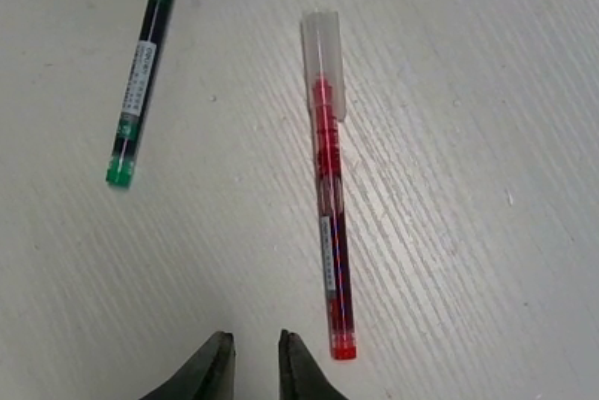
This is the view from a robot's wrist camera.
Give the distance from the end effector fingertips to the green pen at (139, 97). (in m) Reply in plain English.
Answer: It's 0.137 meters.
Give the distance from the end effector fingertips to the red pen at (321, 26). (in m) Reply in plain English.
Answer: It's 0.153 meters.
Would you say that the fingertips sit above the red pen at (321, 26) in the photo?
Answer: No.
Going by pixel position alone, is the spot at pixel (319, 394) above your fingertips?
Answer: No.
